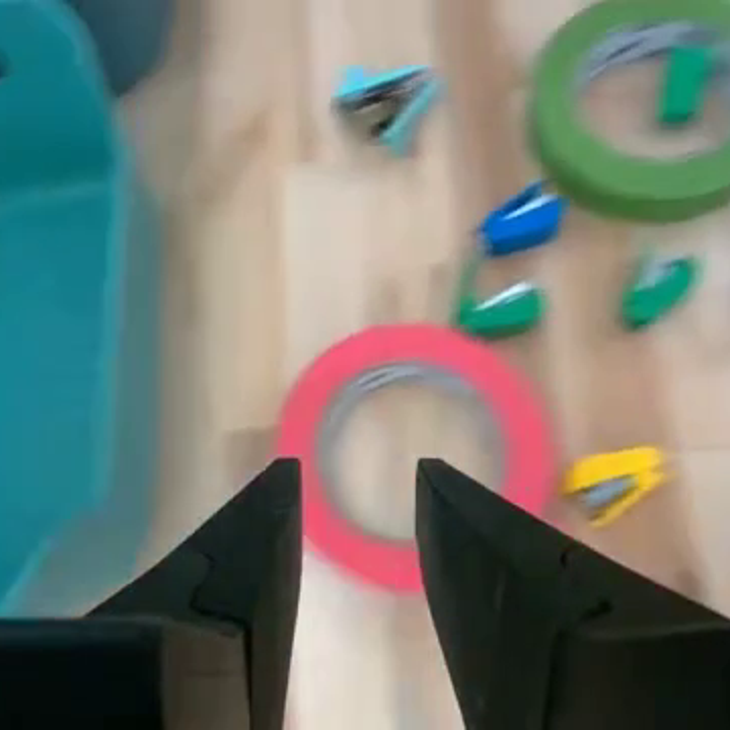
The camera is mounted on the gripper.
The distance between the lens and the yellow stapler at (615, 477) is 0.273m.
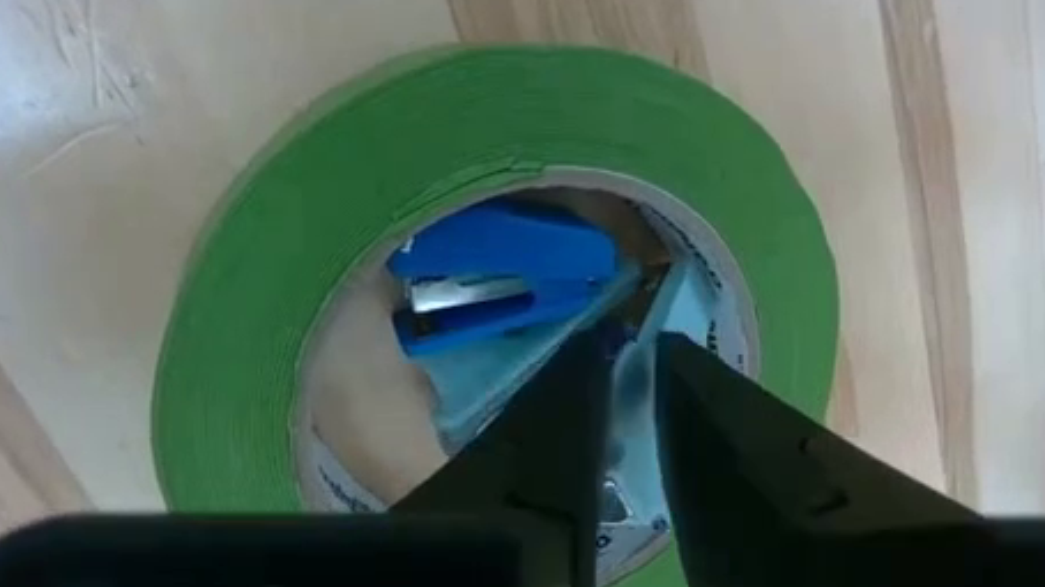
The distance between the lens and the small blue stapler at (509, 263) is 0.122m.
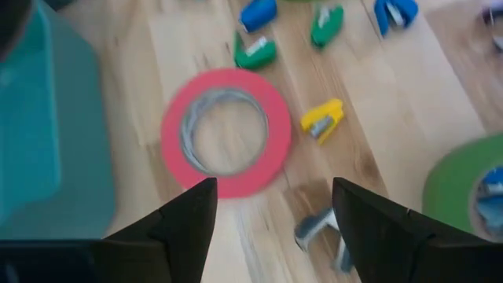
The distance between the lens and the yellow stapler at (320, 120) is 0.214m.
